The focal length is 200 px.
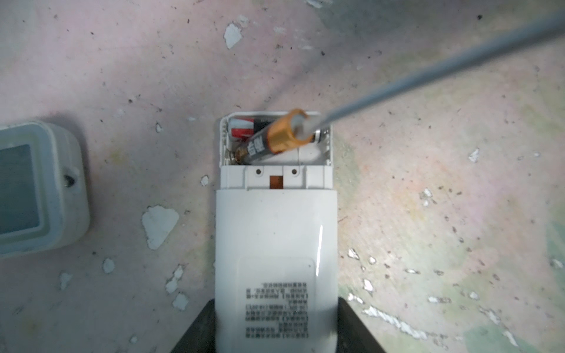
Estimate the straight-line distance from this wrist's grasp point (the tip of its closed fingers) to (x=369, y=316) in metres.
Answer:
0.047

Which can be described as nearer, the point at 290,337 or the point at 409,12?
the point at 290,337

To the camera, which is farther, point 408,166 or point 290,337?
point 408,166

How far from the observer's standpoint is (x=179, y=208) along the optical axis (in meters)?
0.100

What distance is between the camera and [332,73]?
102 mm

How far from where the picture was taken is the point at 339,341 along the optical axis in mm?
83

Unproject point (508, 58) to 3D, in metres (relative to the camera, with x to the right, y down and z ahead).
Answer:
(0.118, -0.064, 0.100)

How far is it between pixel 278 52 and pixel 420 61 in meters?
0.073

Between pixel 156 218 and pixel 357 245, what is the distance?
10.1 centimetres

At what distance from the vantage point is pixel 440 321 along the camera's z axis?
96mm

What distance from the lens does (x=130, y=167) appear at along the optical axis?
0.333 feet

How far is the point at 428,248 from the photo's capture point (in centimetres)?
9.7

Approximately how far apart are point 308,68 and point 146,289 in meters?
0.133

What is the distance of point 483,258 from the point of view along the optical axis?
9.6 cm

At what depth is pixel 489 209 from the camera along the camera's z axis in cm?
9.7

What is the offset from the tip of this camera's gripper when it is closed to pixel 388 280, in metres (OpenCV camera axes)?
(0.057, -0.011, 0.003)

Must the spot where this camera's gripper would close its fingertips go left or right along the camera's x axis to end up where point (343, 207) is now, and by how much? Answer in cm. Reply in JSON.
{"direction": "right", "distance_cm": 3.5}

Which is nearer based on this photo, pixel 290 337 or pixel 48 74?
pixel 290 337

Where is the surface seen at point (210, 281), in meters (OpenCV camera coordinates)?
(-0.032, 0.041, 0.098)

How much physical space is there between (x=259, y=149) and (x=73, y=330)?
12.6 centimetres

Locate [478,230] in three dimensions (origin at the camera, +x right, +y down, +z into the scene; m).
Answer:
(0.100, 0.017, 0.097)

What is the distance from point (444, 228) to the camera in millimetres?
97

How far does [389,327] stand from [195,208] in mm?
110

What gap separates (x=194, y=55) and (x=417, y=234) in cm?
14.2

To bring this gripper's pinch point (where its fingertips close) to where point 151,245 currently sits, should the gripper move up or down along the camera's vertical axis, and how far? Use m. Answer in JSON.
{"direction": "up", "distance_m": 0.026}
